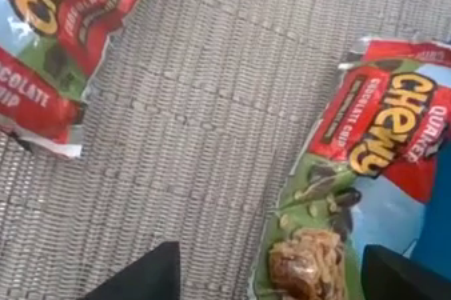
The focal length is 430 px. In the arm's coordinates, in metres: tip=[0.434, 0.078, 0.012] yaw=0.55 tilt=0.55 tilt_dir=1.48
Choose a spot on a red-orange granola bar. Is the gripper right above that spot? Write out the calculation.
Red-orange granola bar: pixel (330, 270)
Spot straight below the gripper: (250, 271)
Offset right in the image ≈ 0.016 m
Offset up in the image ≈ 0.002 m
Image right, in the arm's axes = (cos(yaw), sin(yaw)) = (cos(0.55), sin(0.55)) = (0.853, 0.523)
Image up, in the arm's axes = (-sin(yaw), cos(yaw)) = (-0.523, 0.853)
Move = offset right · image right + offset up · image up = 0.016 · (0.853, 0.523) + 0.002 · (-0.523, 0.853) = (0.013, 0.010) m
Goal = tip + move = (0.434, 0.078) + (0.013, 0.010) = (0.447, 0.088) m
Length of the move = √(0.013² + 0.010²) = 0.016 m
Lined up (within 0.02 m)? 0.016 < 0.02, so yes
